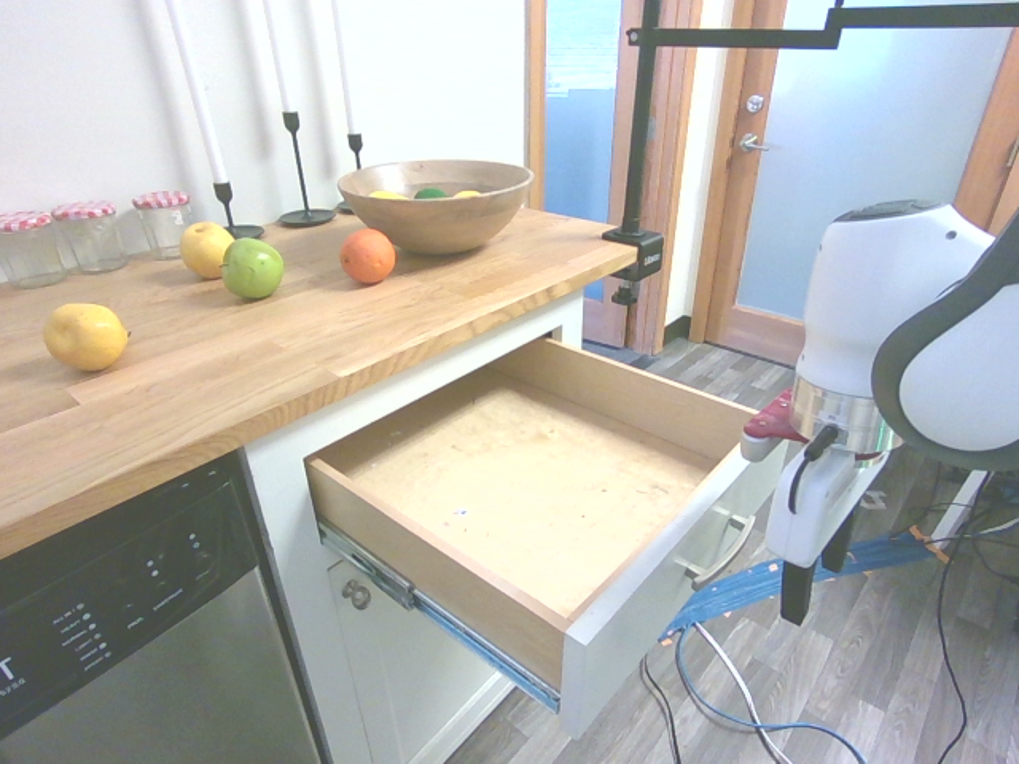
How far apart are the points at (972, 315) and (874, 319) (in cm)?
10.6
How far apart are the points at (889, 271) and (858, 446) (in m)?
0.131
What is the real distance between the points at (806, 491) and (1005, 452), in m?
0.135
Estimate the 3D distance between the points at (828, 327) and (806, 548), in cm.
16.1
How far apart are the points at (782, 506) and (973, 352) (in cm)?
17.9
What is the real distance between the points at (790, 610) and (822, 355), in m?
0.229
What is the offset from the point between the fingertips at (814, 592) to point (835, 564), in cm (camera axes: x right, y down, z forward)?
2.9, -2.0, 2.0
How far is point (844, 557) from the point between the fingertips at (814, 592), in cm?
4.6
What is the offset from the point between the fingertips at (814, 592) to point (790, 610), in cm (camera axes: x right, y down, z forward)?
-3.7, 0.3, -3.5
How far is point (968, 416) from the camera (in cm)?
32.6
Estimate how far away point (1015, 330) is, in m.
0.310
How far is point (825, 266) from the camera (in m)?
0.446
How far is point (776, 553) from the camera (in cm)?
47.1
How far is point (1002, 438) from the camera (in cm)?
32.2
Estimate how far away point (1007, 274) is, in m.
0.311
